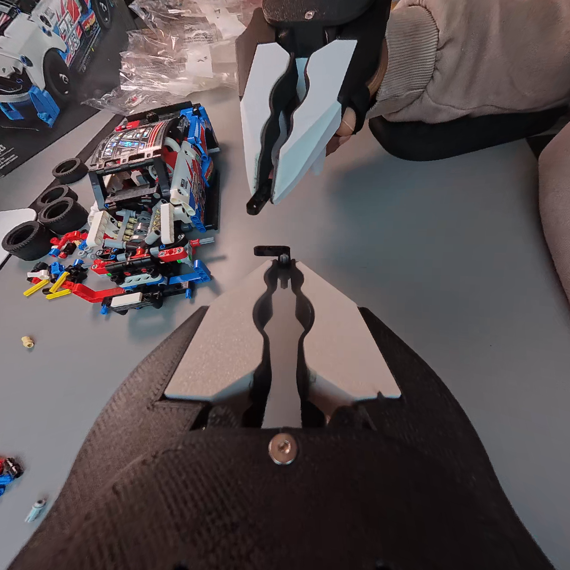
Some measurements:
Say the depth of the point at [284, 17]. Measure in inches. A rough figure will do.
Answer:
6 in
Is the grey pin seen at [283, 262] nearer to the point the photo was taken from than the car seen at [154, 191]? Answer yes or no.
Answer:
yes
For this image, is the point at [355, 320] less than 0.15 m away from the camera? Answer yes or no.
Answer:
yes
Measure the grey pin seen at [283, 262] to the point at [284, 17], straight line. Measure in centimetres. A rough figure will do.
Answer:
15 cm
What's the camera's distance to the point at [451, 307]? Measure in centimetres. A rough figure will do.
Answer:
18 cm
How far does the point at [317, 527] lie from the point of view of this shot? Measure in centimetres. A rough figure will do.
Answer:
4 cm
